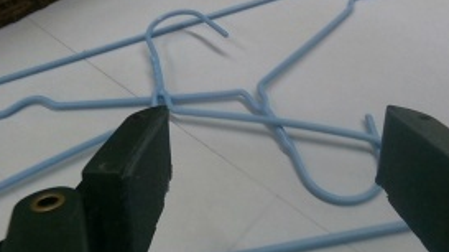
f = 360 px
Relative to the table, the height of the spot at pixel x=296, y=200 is 0.000 metres.
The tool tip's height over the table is 0.084 metres.
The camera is 0.172 metres above the table.
